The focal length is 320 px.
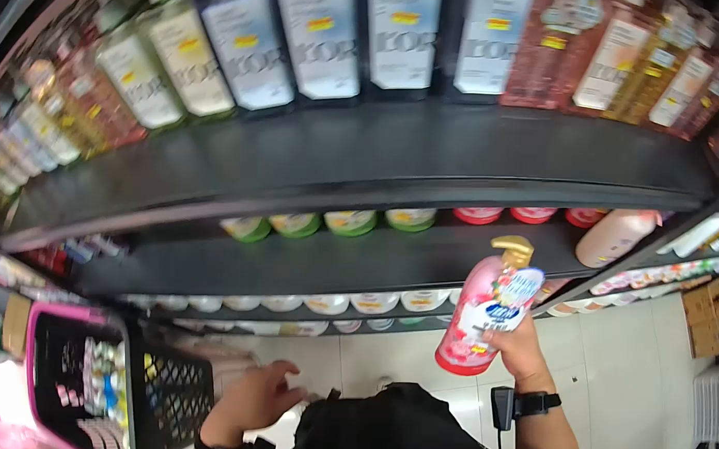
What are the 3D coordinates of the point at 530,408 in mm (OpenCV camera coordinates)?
(238, 264, 351)

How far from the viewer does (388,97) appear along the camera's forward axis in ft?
1.07

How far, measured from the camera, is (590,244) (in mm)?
504

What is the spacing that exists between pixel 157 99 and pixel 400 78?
278mm

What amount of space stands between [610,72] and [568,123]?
91 millimetres

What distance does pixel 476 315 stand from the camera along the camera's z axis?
1.303ft

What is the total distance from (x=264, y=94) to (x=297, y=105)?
0.131 ft

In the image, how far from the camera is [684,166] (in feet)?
0.96

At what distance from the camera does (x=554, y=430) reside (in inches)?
12.33

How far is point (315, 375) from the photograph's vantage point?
1206 millimetres

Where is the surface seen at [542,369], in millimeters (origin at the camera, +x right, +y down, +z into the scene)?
(264, 213, 374)

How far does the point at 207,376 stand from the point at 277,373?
59.4cm

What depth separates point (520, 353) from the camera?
380 millimetres

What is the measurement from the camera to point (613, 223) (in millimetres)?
431

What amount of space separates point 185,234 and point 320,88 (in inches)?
19.44

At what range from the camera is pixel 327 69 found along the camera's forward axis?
0.933 feet

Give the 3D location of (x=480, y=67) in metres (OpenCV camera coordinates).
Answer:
(0.115, -0.162, 0.276)
